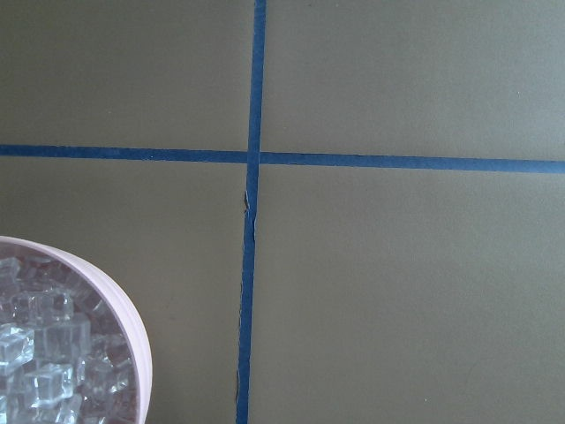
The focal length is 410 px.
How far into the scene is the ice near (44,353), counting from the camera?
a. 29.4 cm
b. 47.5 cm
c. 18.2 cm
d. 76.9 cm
a. 29.4 cm
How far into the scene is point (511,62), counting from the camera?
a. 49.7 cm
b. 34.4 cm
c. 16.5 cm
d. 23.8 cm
b. 34.4 cm
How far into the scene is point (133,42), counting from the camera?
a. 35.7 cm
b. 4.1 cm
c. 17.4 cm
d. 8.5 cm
a. 35.7 cm
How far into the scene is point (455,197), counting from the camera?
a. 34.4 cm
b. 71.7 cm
a. 34.4 cm
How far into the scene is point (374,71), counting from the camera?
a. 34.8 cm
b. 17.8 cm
a. 34.8 cm
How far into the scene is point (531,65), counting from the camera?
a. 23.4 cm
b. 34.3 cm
b. 34.3 cm
